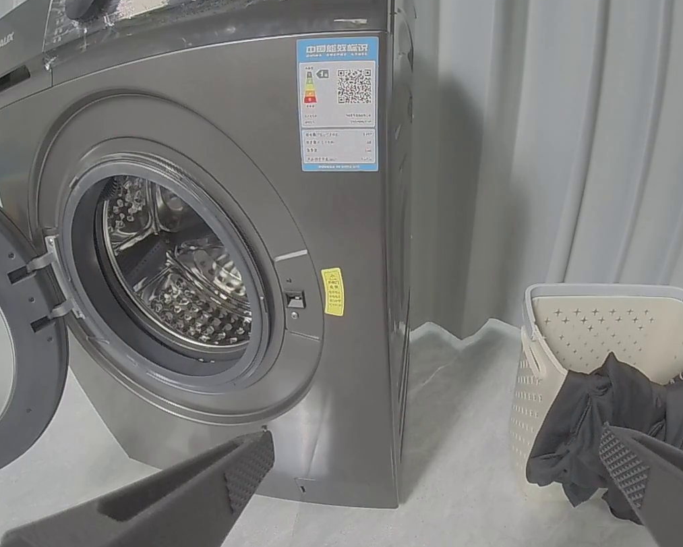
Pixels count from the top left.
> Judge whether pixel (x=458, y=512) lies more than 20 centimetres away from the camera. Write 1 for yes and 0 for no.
1
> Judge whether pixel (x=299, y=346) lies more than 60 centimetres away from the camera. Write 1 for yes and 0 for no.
0
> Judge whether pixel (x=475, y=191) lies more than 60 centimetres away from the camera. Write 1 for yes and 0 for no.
1
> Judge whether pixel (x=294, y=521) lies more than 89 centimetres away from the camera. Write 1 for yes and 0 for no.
0
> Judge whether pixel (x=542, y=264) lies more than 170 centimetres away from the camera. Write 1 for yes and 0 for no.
0
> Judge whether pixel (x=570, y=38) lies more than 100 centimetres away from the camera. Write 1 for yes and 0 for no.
0
